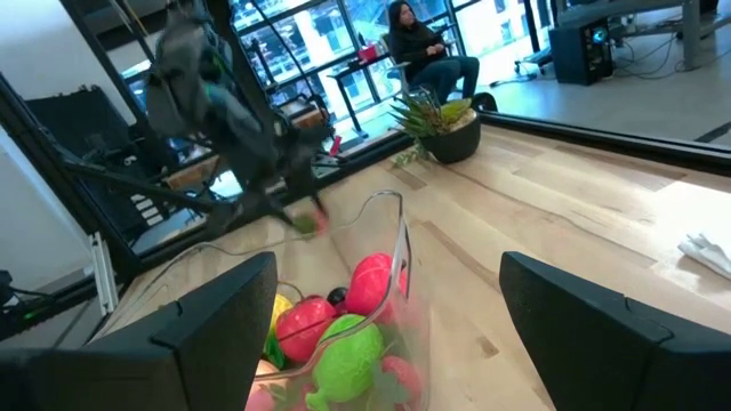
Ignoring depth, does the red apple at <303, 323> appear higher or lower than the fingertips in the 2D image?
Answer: The red apple at <303, 323> is lower in the 2D image.
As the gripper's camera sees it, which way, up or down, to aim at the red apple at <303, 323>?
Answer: Head down to aim at the red apple at <303, 323>.
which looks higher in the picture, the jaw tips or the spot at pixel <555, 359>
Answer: The jaw tips are higher in the picture.
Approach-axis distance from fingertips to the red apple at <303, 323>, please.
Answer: Approximately 15.2 centimeters.
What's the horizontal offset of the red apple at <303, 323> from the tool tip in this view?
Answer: Should be 5.9 centimeters left.
